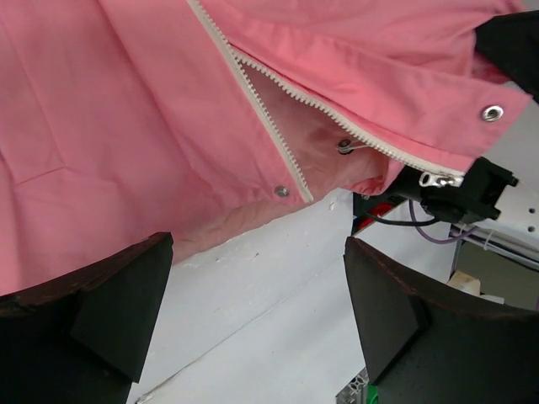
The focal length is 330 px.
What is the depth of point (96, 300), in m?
0.09
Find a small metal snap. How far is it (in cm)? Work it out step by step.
Position in the image: (493, 113)
Endpoints: (481, 113), (503, 113)
Span in the image = 503 − 481 = 22 px
Real span ≈ 1.3 cm
Depth = focal length × real span ÷ span in the image = 330 × 1.3 ÷ 22 = 19.5 cm
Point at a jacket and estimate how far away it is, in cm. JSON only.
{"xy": [189, 118], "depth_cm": 22.4}
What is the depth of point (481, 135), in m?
0.21
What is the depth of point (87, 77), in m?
0.22
